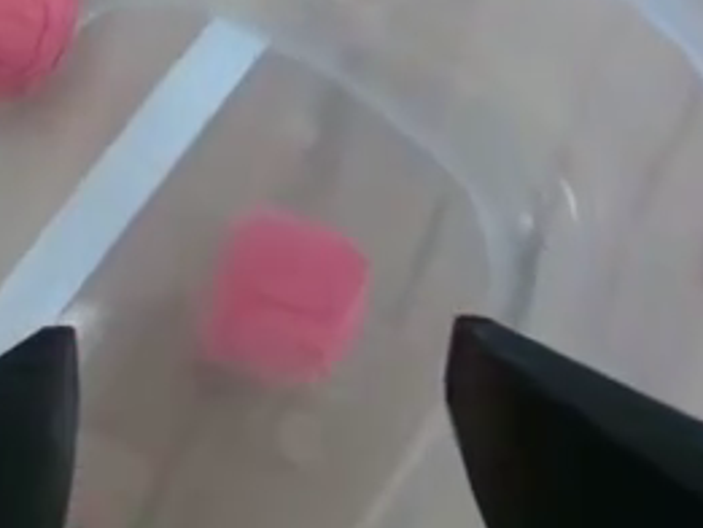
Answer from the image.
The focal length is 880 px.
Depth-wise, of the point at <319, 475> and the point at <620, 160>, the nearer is the point at <319, 475>.
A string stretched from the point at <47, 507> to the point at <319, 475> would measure 8.2 centimeters.
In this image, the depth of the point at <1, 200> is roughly 15.0 centimeters.
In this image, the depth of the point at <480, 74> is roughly 18.3 centimeters.
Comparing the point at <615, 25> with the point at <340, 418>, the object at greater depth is the point at <615, 25>.
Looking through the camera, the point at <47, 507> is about 8.7 centimeters away.
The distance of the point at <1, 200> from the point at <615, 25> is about 13.0 centimeters.
